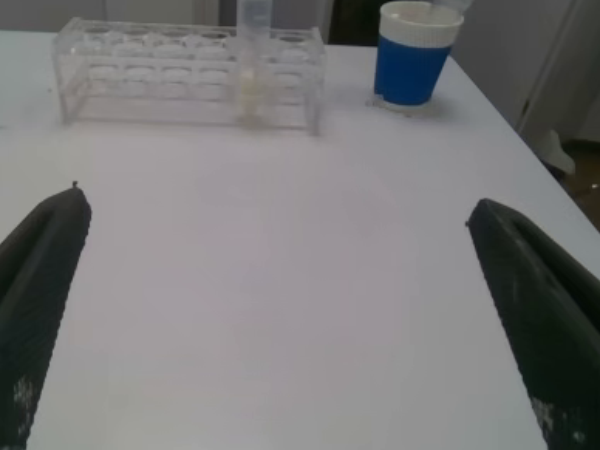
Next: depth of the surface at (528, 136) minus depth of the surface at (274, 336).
1459 mm.

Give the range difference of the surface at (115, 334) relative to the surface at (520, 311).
163 mm.

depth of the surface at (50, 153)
401 mm.

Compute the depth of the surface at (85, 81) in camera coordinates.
459 mm.

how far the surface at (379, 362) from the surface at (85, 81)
373 mm.

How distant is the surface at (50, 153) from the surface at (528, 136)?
1656 mm.

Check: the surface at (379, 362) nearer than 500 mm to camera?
Yes.

